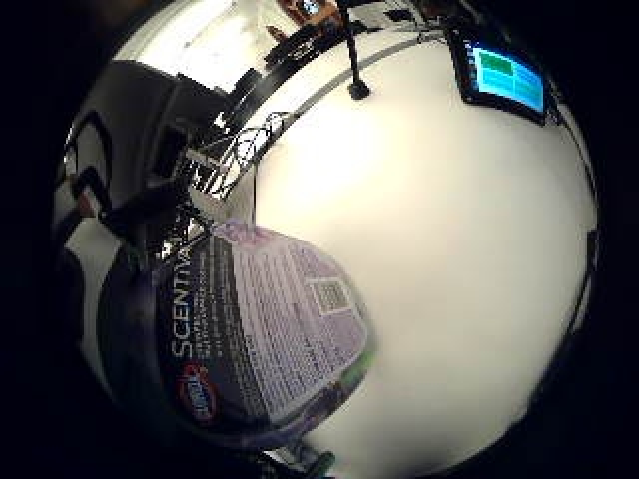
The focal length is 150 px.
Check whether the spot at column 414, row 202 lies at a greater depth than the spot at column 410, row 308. Yes.
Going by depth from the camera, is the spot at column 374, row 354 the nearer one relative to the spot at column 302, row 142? Yes.
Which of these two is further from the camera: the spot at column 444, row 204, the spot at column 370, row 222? spot at column 370, row 222
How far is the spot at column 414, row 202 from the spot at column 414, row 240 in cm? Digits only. 3.4
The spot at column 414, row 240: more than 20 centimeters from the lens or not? No.
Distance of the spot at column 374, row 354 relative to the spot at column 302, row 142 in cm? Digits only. 33.0
